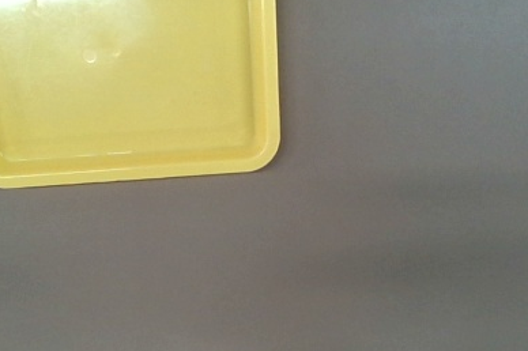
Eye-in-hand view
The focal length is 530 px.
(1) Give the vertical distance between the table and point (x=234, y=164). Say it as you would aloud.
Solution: two centimetres
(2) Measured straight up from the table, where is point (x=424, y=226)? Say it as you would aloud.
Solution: zero centimetres
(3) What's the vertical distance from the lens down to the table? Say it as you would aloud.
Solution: fifty-eight centimetres
